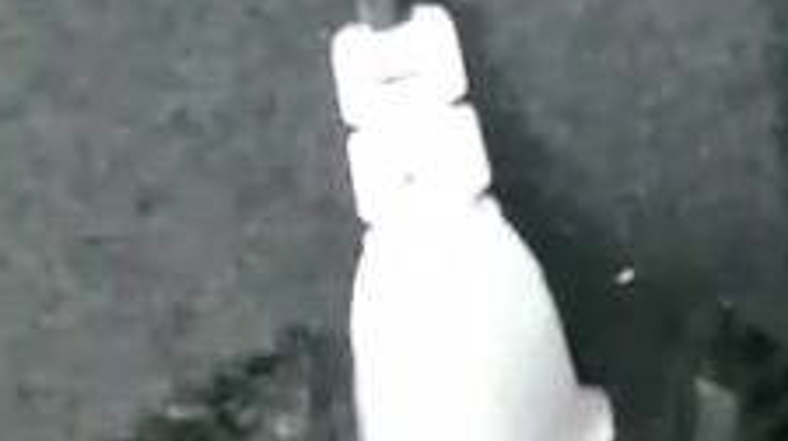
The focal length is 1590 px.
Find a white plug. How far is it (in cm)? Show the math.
Pixel: (485, 432)
Opposite edges: (354, 364), (568, 359)
Size in pixels = √((568 - 354)² + (364 - 359)²) = 214 px
Actual size ≈ 1.6 cm
Distance from the camera = focal length × actual size / size in pixels = 1590 × 1.6 / 214 = 11.9 cm
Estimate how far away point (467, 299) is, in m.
0.12
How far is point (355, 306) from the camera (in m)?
0.13
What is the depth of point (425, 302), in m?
0.12
